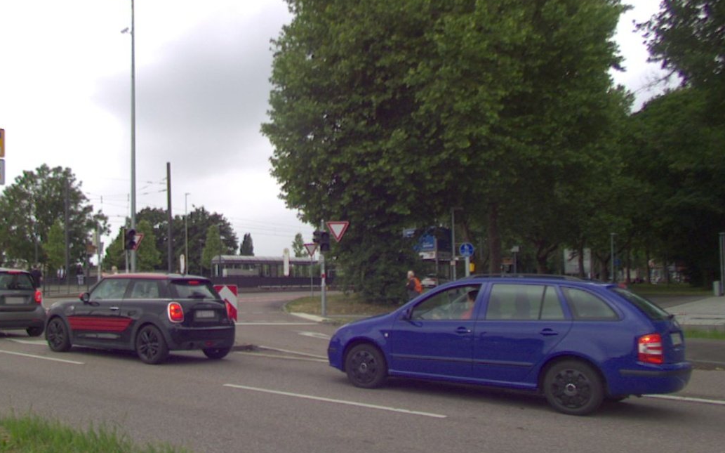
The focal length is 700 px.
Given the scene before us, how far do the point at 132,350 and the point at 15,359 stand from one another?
188 centimetres

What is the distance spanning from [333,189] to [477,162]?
23.0 feet

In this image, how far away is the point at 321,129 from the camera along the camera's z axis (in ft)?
96.5

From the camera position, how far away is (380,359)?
899 centimetres

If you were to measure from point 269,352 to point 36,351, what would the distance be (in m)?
4.36

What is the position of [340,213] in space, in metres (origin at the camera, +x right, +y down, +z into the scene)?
(-1.03, -0.52, 30.12)

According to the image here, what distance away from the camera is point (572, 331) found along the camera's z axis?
7.75 m

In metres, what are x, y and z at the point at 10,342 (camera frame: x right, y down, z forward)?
(-7.15, 2.30, 13.22)

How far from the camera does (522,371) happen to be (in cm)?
794

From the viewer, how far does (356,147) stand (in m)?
29.2

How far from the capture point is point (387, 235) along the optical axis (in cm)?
3319

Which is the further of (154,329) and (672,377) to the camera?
(154,329)

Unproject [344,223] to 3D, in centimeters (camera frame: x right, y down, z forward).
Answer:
(-73, -9, 2711)

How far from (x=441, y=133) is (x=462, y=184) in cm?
296

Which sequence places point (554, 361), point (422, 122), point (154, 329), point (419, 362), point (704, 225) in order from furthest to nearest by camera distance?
point (704, 225)
point (422, 122)
point (154, 329)
point (419, 362)
point (554, 361)

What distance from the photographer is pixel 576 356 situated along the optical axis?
7.91 meters

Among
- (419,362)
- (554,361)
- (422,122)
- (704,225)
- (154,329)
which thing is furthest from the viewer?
(704,225)

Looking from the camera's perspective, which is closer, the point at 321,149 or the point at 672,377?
the point at 672,377

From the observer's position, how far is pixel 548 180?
4337 centimetres

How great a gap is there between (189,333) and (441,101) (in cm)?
1809

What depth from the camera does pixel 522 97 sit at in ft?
105

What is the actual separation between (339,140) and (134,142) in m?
9.02

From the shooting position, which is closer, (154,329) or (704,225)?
(154,329)
